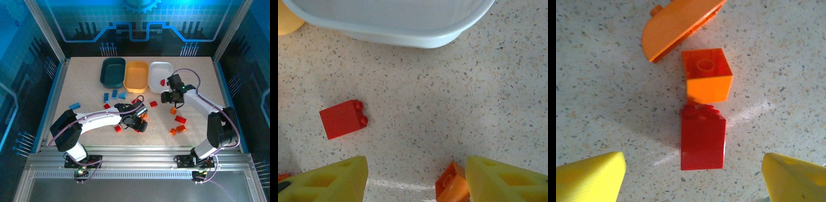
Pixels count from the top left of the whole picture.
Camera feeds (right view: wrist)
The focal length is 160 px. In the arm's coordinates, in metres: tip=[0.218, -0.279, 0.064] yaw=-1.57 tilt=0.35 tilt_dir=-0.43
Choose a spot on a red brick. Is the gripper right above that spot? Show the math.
Red brick: at (703, 141)
Spot straight below the gripper: (688, 144)
Error right in the picture ≈ 0.011 m
Error up in the picture ≈ 0.002 m
Picture right, in the arm's axes = (cos(yaw), sin(yaw)) = (cos(-1.57), sin(-1.57)) = (0.001, -1.000)
Picture up, in the arm's axes = (-sin(yaw), cos(yaw)) = (1.000, 0.001)
Move = error right × picture right + error up × picture up = 0.011 × (0.001, -1.000) + 0.002 × (1.000, 0.001) = (0.002, -0.011) m
Target = tip + move = (0.218, -0.279) + (0.002, -0.011) = (0.220, -0.290) m
Distance to move = √(0.002² + (-0.011)²) = 0.011 m
Lined up (within 0.02 m)? 0.011 < 0.02, so yes
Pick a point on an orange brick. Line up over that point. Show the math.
Orange brick: at (707, 80)
Spot straight below the gripper: (688, 144)
Error right in the picture ≈ 0.013 m
Error up in the picture ≈ 0.044 m
Picture right, in the arm's axes = (cos(yaw), sin(yaw)) = (cos(-1.57), sin(-1.57)) = (0.001, -1.000)
Picture up, in the arm's axes = (-sin(yaw), cos(yaw)) = (1.000, 0.001)
Move = error right × picture right + error up × picture up = 0.013 × (0.001, -1.000) + 0.044 × (1.000, 0.001) = (0.044, -0.013) m
Target = tip + move = (0.218, -0.279) + (0.044, -0.013) = (0.262, -0.292) m
Distance to move = √(0.044² + (-0.013)²) = 0.046 m
Lined up to begin with (within 0.02 m)? 0.046 ≥ 0.02, so no
